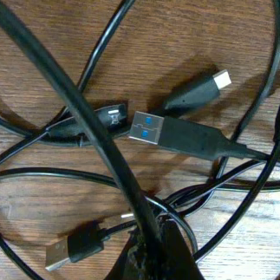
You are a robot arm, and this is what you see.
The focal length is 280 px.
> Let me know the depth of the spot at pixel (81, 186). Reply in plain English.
Close to 0.144 meters.
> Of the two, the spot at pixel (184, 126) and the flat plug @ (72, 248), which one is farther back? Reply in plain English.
The flat plug @ (72, 248) is further away.
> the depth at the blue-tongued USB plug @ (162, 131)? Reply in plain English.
I'd estimate 0.124 meters.
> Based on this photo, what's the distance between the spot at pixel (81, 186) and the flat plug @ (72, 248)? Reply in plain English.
My estimate is 0.032 meters.
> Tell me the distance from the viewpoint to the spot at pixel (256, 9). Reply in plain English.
The camera is 0.118 meters from the spot at pixel (256, 9).
